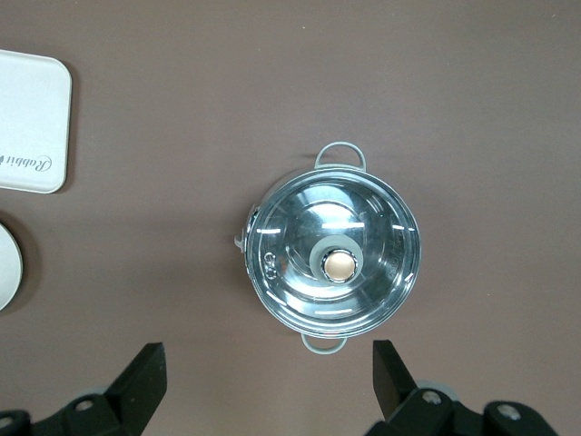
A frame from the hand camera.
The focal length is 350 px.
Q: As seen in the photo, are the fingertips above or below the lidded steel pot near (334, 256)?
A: Below.
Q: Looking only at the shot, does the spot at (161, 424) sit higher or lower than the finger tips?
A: Lower.
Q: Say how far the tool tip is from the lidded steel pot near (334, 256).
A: 27.7 cm.
